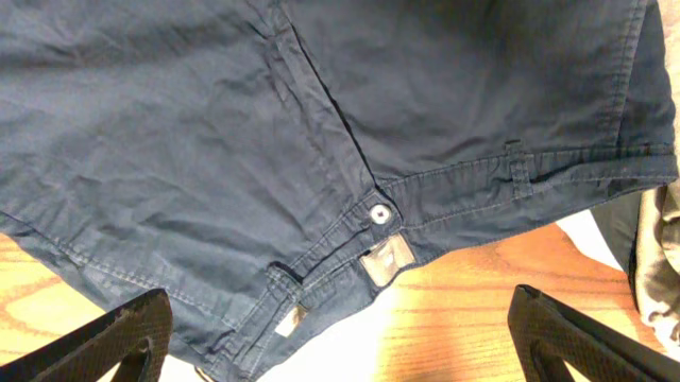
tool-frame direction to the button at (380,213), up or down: down
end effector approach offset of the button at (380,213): 18.1cm
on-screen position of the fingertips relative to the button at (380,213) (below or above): below
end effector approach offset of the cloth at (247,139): 19.1cm
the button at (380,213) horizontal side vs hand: right
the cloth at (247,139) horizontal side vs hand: left
